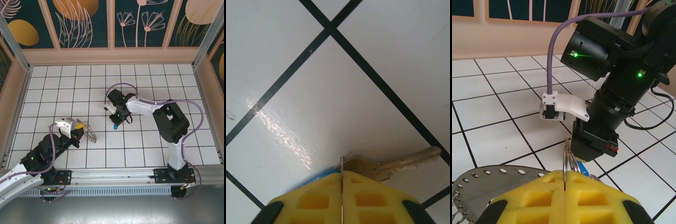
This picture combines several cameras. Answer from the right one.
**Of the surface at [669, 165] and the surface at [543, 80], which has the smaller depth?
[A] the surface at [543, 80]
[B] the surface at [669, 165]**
B

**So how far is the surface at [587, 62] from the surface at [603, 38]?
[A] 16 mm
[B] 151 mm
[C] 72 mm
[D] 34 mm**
D

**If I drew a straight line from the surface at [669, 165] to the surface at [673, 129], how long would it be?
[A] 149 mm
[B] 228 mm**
A

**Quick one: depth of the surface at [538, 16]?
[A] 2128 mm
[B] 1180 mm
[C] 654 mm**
C

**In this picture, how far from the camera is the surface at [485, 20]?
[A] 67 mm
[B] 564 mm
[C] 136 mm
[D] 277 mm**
B

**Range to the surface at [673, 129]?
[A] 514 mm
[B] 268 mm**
A

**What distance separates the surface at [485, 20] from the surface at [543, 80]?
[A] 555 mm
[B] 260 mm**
B

